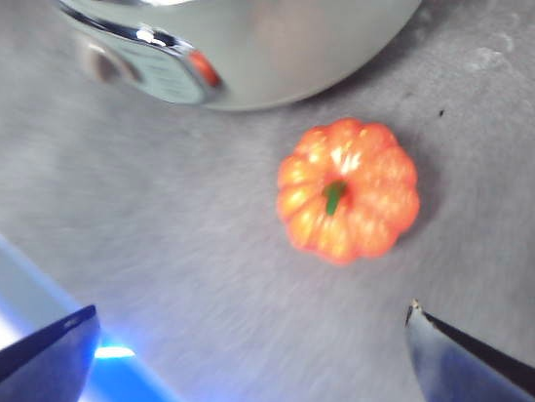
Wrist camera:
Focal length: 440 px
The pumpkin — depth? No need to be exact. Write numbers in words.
two hundred forty millimetres
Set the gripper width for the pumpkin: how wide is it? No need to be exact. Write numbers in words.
seventy-nine millimetres
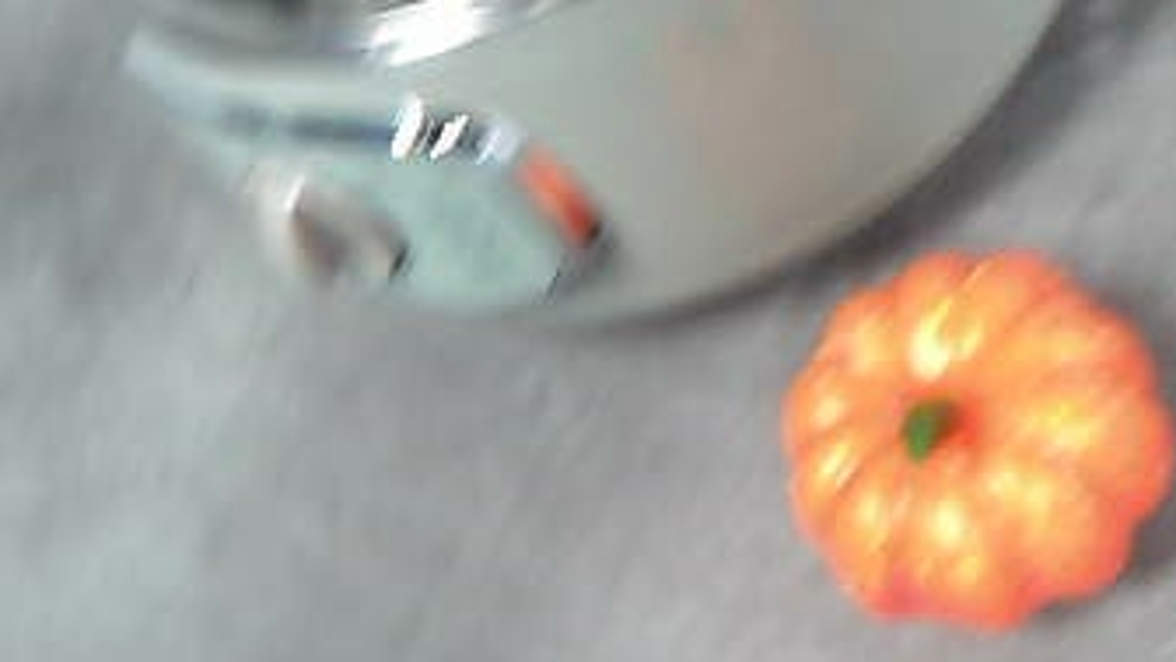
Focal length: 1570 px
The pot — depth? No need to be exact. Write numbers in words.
three hundred millimetres
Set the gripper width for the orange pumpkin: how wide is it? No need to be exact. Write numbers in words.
eighty-one millimetres
